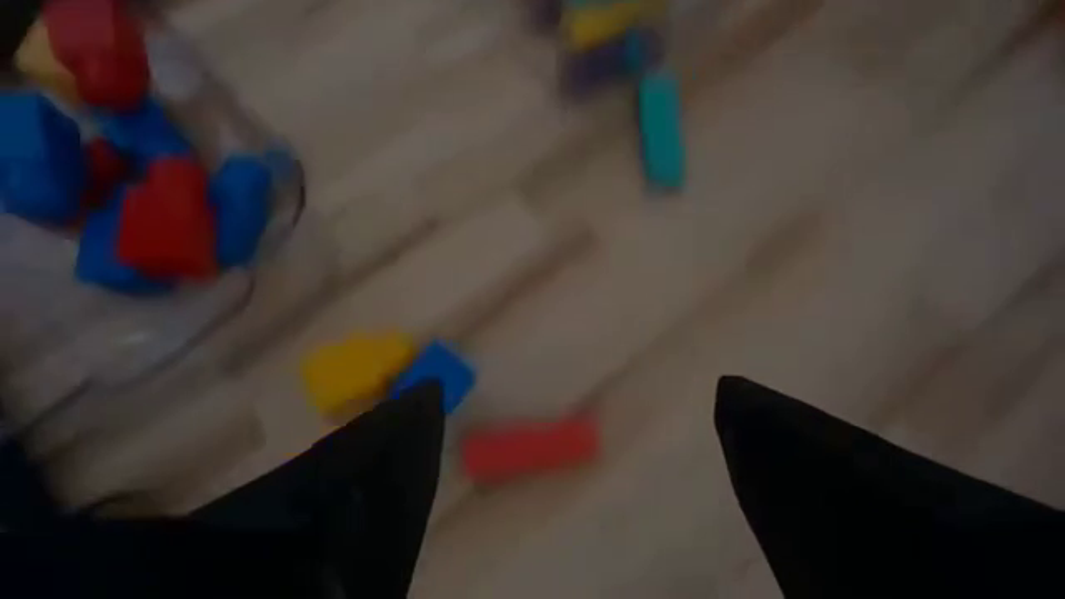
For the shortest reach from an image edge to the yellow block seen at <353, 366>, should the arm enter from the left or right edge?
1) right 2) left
2) left
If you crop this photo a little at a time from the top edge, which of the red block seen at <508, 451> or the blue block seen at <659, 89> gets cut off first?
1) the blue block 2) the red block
1) the blue block
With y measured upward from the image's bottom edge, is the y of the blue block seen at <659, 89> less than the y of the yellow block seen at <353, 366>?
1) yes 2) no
2) no
